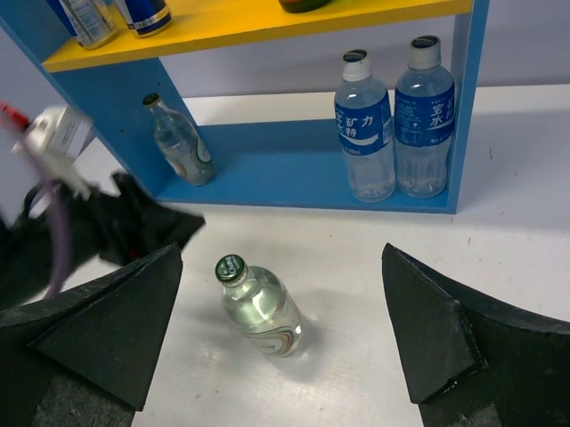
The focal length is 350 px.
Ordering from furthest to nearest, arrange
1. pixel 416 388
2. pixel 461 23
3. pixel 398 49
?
1. pixel 398 49
2. pixel 461 23
3. pixel 416 388

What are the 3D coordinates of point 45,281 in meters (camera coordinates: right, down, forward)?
(-0.203, 0.058, 0.285)

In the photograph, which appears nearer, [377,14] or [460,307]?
[460,307]

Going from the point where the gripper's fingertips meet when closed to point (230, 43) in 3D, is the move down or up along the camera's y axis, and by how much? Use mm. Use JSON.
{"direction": "up", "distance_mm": 187}

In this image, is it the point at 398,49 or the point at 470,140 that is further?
the point at 398,49

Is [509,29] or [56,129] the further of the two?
[509,29]

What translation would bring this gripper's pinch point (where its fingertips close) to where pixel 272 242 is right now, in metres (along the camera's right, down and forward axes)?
(-0.024, 0.027, 0.364)

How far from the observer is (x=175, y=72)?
2.661 feet

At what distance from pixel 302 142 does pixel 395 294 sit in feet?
1.695

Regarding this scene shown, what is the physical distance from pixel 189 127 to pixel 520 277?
19.50 inches

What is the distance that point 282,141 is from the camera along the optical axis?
2.089 feet

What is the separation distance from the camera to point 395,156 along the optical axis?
1.470 feet

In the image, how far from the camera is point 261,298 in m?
0.320

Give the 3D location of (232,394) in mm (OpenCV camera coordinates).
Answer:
(-68, 208, 396)

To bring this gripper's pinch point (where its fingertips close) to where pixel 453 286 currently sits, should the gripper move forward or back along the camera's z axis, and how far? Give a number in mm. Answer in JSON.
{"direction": "back", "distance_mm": 52}

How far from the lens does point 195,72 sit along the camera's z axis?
792 mm

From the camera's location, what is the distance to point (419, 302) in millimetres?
103

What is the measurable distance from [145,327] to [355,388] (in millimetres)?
315

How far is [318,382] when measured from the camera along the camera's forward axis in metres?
0.381

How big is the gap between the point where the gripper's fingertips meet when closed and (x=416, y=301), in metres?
0.062

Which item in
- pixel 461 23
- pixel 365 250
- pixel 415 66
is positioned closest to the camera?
pixel 461 23

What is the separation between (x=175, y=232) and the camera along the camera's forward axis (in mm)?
358

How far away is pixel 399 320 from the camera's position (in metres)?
0.124

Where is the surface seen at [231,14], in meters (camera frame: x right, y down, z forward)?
(-0.065, -0.209, 0.368)

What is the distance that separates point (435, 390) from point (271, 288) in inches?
9.60

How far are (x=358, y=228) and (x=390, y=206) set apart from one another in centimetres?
5.3

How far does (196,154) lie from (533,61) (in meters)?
0.564
